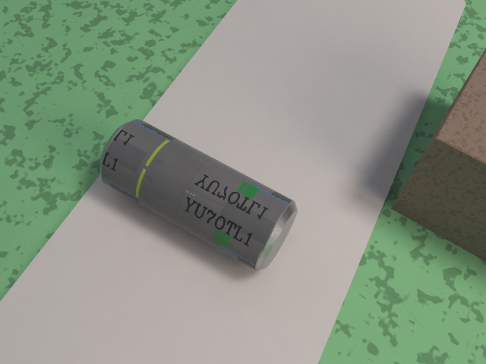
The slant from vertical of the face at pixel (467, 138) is 90°.
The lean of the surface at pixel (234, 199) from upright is 81°.
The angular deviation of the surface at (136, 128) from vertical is 71°.
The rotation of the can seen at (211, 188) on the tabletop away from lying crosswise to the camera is 31°.
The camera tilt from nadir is 32°.
